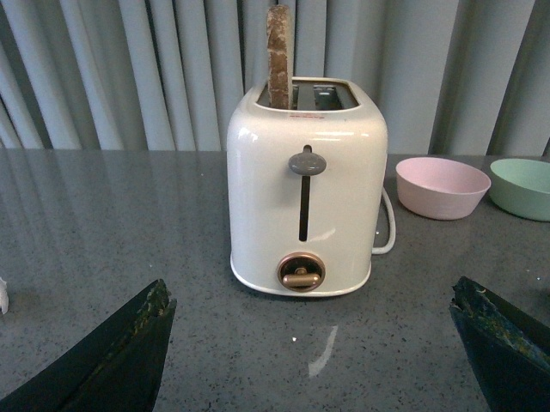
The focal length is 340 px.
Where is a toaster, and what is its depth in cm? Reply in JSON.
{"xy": [306, 163], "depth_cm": 21.3}
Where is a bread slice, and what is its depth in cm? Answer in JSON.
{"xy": [279, 19], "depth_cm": 27.8}
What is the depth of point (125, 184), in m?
0.53
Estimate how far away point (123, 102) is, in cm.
63.8
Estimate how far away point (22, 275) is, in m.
0.34
